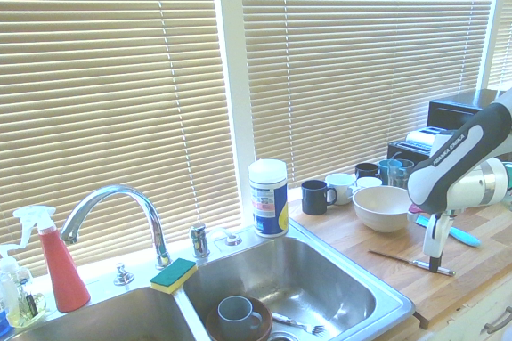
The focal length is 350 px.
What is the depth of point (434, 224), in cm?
71.8
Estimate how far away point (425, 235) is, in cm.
74.2
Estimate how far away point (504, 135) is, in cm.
48.7
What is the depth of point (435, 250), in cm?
73.8
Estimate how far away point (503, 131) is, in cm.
48.5
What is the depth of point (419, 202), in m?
0.649
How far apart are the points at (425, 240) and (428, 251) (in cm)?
2.5
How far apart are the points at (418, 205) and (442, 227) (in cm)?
11.4
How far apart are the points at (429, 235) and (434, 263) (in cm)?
12.9
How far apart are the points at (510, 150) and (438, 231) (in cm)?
26.4
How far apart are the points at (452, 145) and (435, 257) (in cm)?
35.2
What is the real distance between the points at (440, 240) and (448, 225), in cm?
7.8
